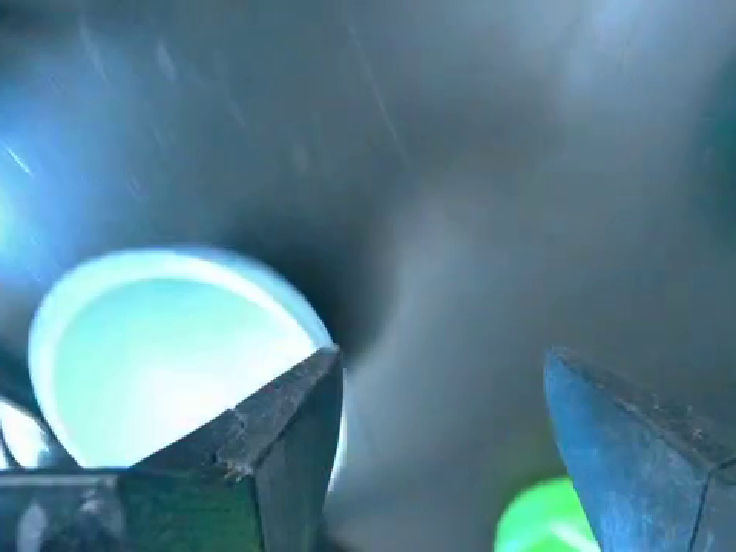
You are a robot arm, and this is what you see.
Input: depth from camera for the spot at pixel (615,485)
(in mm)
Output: About 76 mm.
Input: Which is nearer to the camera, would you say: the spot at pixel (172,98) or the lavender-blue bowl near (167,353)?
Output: The spot at pixel (172,98).
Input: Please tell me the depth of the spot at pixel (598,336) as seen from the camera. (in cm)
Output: About 26.6 cm.
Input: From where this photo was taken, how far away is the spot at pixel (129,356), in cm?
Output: About 29.3 cm.
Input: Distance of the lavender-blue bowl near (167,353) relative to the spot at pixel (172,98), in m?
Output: About 0.146 m.
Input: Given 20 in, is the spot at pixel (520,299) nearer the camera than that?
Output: Yep.
